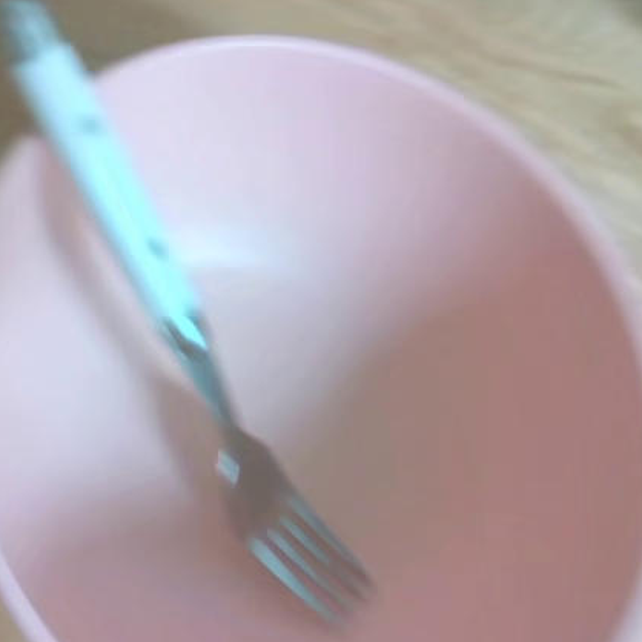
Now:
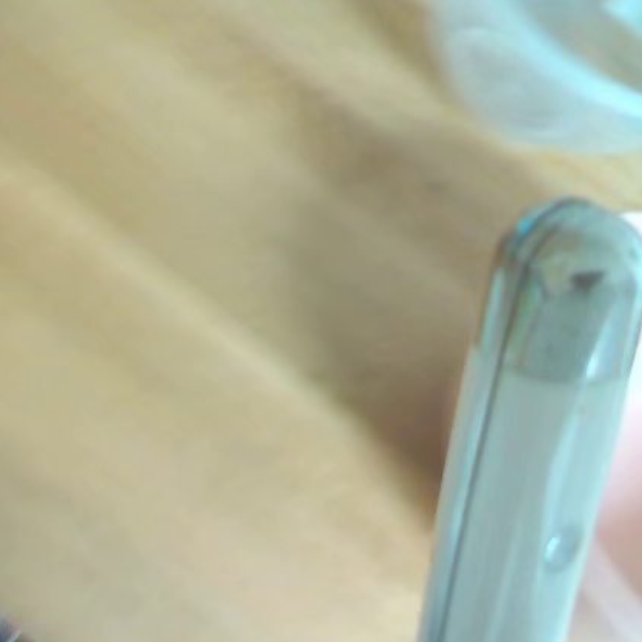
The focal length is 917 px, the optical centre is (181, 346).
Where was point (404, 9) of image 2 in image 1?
out of view
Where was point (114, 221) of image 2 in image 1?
out of view
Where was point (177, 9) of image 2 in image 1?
out of view
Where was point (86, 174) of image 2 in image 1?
out of view
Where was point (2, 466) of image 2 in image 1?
out of view
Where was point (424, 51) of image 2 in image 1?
out of view
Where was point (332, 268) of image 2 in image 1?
out of view
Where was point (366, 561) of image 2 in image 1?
out of view
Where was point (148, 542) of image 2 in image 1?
out of view
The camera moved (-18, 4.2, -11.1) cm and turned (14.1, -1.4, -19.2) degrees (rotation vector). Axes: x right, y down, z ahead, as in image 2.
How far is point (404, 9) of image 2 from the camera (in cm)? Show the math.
Match in image 1: out of view, so can't triangulate
Depth: about 51.1 cm
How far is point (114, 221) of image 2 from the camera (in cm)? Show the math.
Match in image 1: out of view, so can't triangulate
Depth: about 42.6 cm
